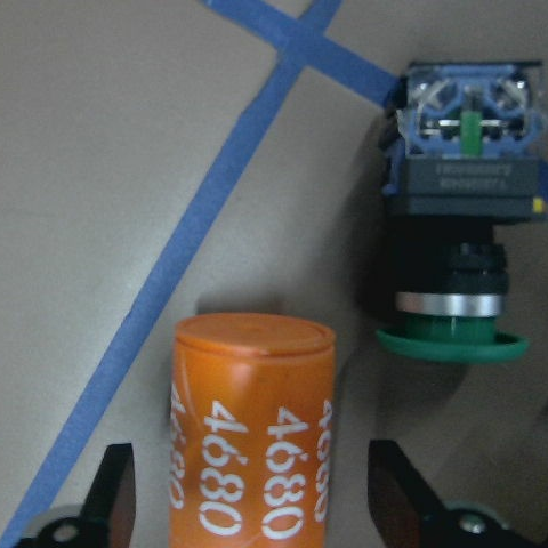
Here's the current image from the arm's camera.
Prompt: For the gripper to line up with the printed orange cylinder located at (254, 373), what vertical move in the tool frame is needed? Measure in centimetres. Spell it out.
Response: up: four centimetres

